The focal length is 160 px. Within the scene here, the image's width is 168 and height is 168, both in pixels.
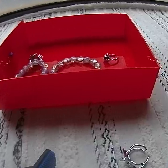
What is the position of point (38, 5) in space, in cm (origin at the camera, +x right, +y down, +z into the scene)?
(-16.3, -27.2, 49.6)

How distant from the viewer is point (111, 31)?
0.30 meters

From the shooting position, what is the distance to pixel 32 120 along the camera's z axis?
18.4cm

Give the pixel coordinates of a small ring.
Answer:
[111,57]

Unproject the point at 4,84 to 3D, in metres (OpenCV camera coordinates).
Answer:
(-0.088, -0.002, 0.162)

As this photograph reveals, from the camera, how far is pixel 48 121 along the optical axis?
182mm

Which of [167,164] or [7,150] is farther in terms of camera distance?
[7,150]

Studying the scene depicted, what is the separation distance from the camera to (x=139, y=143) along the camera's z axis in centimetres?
14.9

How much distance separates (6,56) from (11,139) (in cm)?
12.4

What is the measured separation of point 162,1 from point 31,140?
0.60 m

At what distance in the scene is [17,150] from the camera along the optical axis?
0.16 metres

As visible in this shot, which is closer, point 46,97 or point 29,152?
point 29,152

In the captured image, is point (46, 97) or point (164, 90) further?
point (164, 90)

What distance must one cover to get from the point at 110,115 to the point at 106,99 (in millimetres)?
20

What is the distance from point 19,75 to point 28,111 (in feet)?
0.23

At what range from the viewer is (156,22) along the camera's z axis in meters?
0.40

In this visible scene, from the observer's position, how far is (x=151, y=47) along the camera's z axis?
291 millimetres

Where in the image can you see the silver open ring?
(137, 160)

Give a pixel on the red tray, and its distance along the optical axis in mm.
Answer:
(71, 90), 173 mm

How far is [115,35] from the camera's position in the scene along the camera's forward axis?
1.001 ft

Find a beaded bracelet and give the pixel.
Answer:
(76,60)
